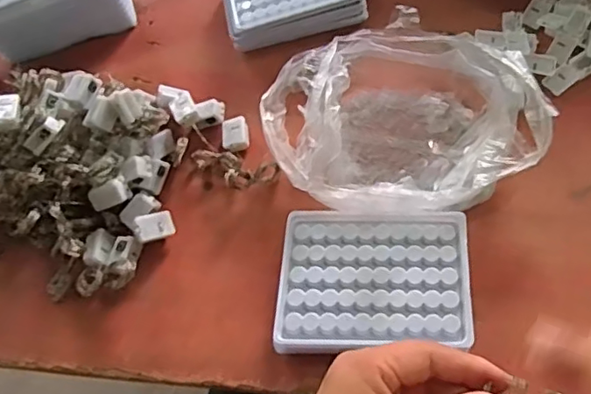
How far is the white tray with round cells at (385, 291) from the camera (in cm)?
40.3
